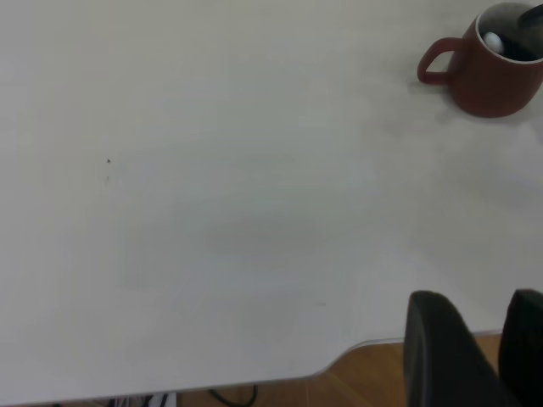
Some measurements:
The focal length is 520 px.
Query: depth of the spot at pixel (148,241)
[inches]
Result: 19.7 inches
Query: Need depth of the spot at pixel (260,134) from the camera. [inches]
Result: 21.7 inches
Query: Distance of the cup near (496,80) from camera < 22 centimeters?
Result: no
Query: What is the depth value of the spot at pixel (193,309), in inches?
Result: 18.6 inches
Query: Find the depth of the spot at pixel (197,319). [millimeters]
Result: 467 millimeters
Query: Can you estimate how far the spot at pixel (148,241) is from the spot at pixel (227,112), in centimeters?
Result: 16.5 centimeters
